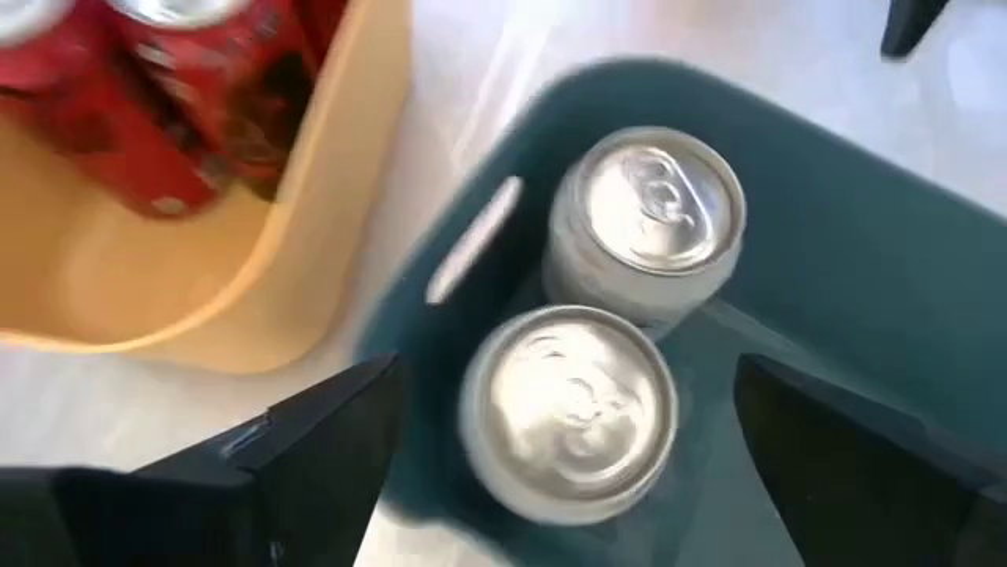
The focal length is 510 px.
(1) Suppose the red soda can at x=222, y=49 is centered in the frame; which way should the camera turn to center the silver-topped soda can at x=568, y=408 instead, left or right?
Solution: Right.
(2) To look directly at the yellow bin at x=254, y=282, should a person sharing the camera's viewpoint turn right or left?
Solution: Left.
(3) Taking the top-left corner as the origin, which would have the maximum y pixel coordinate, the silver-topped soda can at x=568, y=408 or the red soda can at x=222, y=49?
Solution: The silver-topped soda can.
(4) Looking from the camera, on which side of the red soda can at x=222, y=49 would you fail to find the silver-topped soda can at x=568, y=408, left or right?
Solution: Left.
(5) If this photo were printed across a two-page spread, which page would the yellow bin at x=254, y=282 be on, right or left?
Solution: Left.
